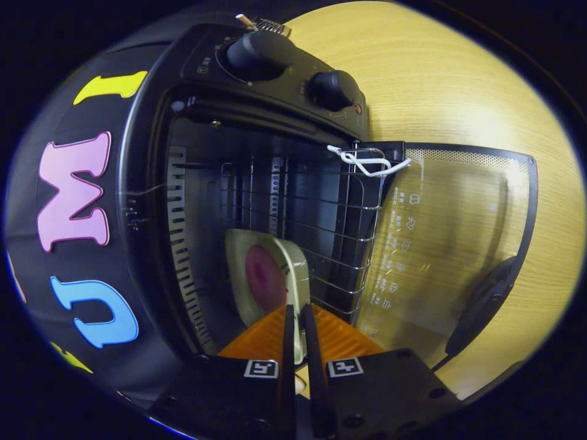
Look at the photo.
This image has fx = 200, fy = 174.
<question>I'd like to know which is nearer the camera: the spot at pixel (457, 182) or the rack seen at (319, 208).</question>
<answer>spot at pixel (457, 182)</answer>
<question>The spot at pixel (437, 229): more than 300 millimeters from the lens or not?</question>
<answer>no</answer>
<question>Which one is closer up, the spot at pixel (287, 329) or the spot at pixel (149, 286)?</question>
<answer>spot at pixel (149, 286)</answer>
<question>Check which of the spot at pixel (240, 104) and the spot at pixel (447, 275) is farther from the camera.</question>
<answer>spot at pixel (447, 275)</answer>
